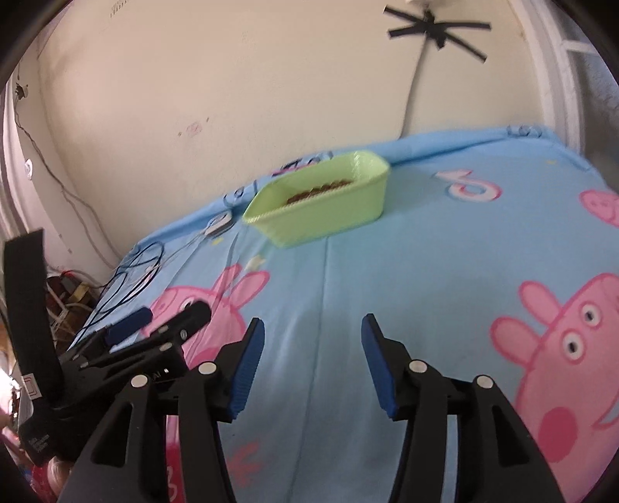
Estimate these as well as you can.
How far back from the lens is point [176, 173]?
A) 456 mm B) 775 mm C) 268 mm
A
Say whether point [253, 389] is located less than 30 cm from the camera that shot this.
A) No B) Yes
B
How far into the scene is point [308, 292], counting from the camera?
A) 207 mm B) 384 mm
A
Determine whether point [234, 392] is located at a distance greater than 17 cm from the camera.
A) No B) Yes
A
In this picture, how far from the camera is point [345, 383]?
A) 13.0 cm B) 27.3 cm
A
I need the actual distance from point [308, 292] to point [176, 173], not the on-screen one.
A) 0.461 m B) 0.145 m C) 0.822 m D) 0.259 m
A
